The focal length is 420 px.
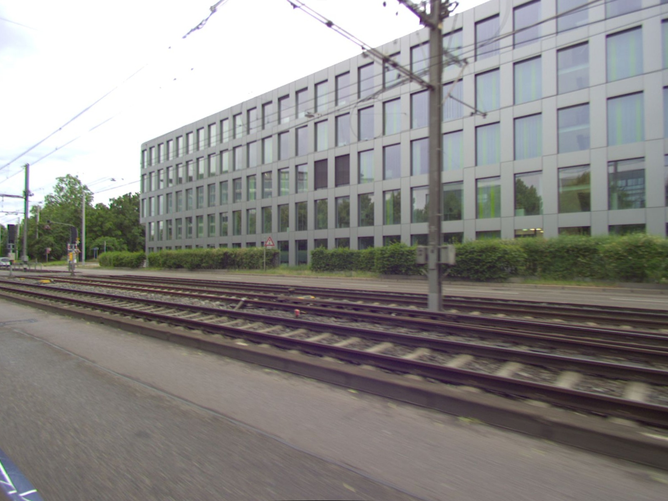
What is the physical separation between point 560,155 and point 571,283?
996 centimetres

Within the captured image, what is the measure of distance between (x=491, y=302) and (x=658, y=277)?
31.3 feet

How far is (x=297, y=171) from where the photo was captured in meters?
40.1

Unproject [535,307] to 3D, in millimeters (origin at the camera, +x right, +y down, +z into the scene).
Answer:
(5605, 1530, 11737)

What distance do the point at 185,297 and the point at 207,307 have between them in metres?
2.57

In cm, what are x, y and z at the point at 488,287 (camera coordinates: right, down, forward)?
(724, 168, 1978)

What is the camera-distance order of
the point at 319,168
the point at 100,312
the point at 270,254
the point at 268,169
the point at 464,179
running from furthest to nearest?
the point at 268,169 → the point at 319,168 → the point at 270,254 → the point at 464,179 → the point at 100,312

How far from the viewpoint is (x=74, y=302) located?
15.2 metres

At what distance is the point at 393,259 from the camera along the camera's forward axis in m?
23.8

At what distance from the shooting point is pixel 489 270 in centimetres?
2025

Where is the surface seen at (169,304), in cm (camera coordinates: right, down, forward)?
(-541, 172, 1355)

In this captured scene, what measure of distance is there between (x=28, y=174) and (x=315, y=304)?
4274 cm

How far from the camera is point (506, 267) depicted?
21.6 meters

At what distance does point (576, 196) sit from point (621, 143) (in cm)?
381

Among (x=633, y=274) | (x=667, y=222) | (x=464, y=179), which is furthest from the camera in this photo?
(x=464, y=179)

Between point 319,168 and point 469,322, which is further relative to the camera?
point 319,168

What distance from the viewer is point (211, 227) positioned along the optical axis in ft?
162

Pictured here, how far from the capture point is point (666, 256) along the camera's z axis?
51.8ft

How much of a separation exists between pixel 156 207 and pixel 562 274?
52365 millimetres

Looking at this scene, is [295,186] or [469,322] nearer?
[469,322]

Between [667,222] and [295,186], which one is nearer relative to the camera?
[667,222]

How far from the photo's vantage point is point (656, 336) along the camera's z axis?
22.9ft

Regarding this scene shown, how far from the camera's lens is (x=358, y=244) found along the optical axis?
34.9 meters
